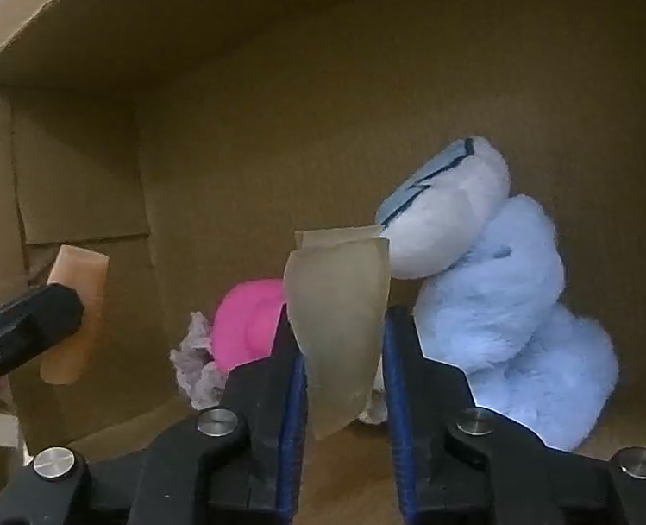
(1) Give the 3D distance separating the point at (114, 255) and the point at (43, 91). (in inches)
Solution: 4.0 inches
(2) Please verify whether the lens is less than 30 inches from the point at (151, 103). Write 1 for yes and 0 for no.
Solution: 1
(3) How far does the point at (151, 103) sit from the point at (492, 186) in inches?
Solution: 8.9 inches
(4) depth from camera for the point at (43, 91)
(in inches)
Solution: 9.9 inches
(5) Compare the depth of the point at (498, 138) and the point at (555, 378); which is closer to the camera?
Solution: The point at (555, 378)
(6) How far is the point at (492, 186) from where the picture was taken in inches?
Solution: 6.3 inches
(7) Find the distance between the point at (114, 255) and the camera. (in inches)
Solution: 11.4 inches
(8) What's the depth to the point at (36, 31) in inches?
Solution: 7.4 inches
